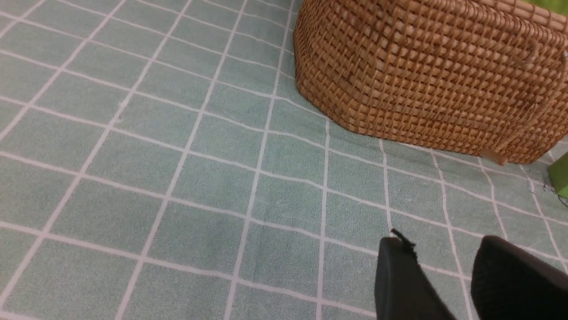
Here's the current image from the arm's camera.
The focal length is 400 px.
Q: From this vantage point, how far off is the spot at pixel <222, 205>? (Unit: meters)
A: 0.239 m
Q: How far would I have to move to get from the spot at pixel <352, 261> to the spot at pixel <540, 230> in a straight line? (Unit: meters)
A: 0.179 m
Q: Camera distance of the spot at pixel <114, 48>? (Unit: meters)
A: 0.306 m
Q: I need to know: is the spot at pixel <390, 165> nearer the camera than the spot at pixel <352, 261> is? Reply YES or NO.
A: NO
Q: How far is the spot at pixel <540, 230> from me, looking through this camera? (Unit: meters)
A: 0.318 m
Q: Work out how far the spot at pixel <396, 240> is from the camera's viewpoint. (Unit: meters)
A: 0.110 m
